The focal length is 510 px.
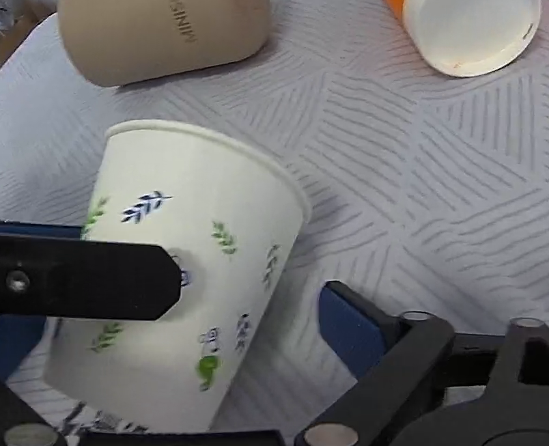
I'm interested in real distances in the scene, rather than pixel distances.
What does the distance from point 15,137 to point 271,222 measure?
0.267 meters

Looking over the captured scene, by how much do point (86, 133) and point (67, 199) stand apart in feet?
0.175

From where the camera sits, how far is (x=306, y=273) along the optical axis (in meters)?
0.177

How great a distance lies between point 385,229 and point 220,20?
0.130 m

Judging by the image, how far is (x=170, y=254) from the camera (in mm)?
122

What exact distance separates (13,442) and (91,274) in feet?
0.183

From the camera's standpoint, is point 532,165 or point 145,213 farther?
point 532,165

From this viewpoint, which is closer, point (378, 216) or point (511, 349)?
point (511, 349)

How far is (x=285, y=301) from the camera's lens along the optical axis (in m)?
0.174

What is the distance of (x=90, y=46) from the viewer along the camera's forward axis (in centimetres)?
25.2

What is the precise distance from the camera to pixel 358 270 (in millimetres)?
171

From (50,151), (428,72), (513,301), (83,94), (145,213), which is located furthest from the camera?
(83,94)

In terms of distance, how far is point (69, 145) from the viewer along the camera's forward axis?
11.20 inches

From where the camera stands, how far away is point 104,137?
0.902 ft

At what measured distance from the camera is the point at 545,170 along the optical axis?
165 millimetres

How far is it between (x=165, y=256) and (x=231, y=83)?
0.169m

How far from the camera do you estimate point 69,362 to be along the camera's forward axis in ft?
0.414

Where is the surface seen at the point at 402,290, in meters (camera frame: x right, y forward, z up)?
(0.042, 0.160, -0.022)

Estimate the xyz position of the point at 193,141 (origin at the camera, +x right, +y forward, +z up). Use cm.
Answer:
(-2.0, 12.6, 2.1)

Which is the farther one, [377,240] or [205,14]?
[205,14]

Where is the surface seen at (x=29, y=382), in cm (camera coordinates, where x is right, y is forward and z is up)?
(-9.8, 18.5, -6.9)

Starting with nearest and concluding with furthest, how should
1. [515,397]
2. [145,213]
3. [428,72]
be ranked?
[515,397]
[145,213]
[428,72]

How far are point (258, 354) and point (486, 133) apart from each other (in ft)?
0.388
